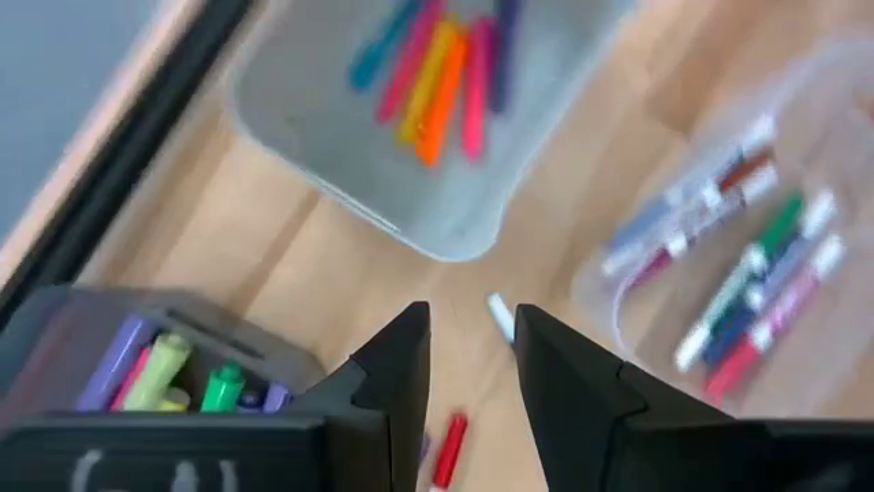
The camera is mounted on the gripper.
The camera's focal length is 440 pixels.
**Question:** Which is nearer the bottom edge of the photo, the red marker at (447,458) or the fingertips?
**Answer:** The red marker at (447,458).

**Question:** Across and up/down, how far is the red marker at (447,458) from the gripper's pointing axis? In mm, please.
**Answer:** Left 6 millimeters / down 157 millimeters.

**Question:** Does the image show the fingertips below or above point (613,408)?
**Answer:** Above.

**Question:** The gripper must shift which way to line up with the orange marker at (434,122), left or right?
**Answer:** Left.

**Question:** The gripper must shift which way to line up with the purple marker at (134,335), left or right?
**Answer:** Left.

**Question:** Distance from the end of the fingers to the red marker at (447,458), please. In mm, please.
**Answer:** 195 millimeters.

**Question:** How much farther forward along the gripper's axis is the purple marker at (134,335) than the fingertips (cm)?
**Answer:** 9.9 centimeters.

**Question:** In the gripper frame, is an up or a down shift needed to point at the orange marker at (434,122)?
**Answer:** Up.

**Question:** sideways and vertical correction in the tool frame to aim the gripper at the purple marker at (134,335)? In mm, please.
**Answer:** Left 167 millimeters / down 62 millimeters.

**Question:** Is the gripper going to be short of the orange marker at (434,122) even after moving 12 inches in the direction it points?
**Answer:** No.

